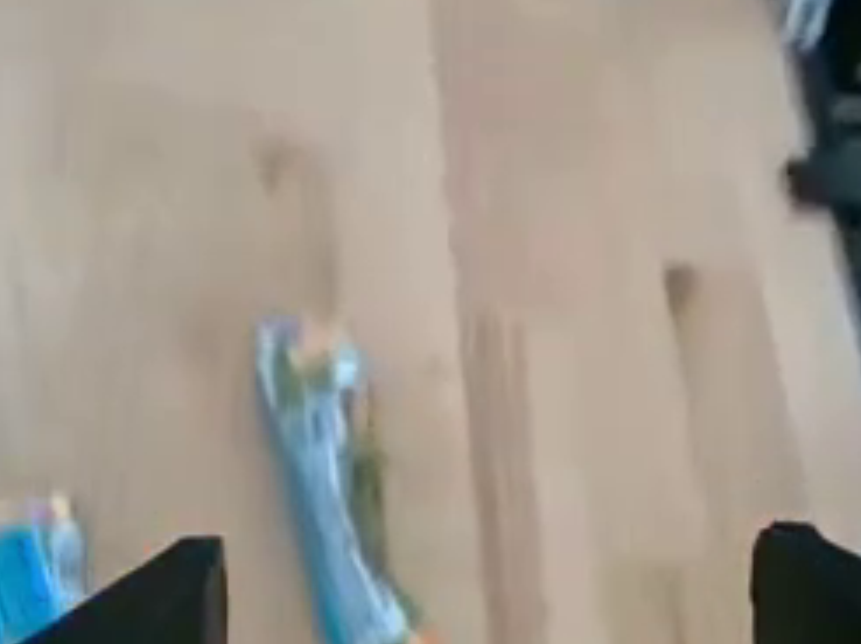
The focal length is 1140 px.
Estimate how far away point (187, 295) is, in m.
0.42
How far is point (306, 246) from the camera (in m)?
0.44
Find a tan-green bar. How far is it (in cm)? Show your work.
Pixel: (344, 505)
Opposite edges: (292, 521), (378, 502)
Size in the image = sqrt((378 - 292)**2 + (521 - 502)**2) = 88 px
Real size ~ 3.0 cm
Depth = focal length * real size / size in the image = 1140 * 3.0 / 88 = 38.9 cm
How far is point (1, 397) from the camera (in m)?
0.39
